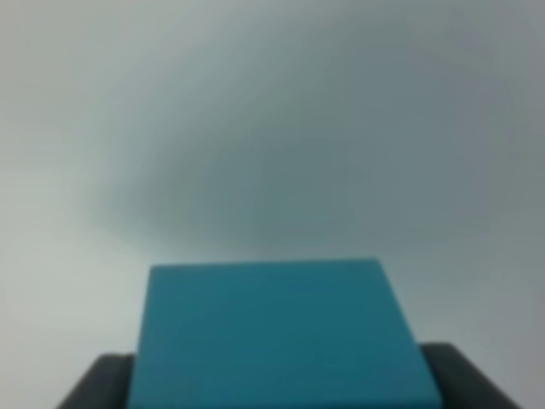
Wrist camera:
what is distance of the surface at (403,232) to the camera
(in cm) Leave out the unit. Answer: 19.7
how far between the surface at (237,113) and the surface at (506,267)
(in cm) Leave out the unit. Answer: 7.7
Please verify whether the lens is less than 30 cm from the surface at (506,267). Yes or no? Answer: yes
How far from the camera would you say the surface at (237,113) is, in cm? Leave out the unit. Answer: 19.1
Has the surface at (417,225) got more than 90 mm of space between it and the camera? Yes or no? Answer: yes
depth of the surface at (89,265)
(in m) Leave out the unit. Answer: 0.197
